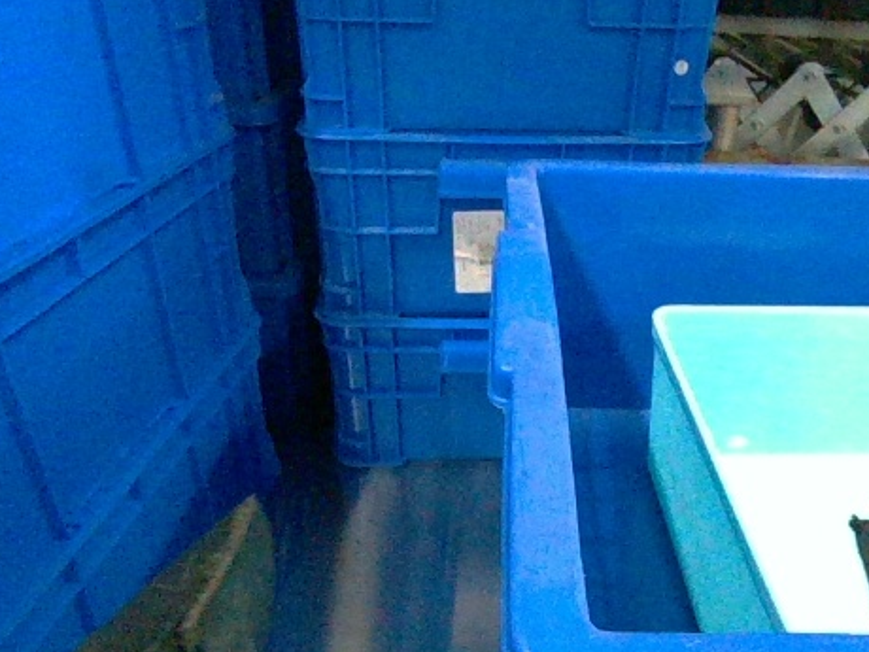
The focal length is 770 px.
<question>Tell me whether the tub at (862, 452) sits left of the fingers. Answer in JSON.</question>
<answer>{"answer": false}</answer>
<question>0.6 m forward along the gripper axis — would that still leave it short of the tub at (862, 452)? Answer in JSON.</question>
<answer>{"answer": false}</answer>
